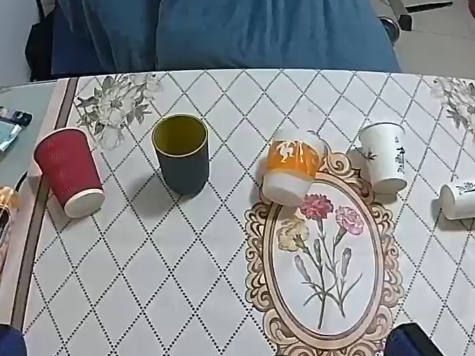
Which side of the image centre has room free of the red paper cup at 65,160, right or left?
Answer: right
Seen from the camera, does reaching the red paper cup at 65,160 from its right put the hand between the white cup at 384,147 and the red paper cup at 65,160?
Answer: yes
If the robot clears objects from left to right in the image, which does it pick first, the white cup at 384,147 or the dark green cup at 179,134?
Answer: the dark green cup
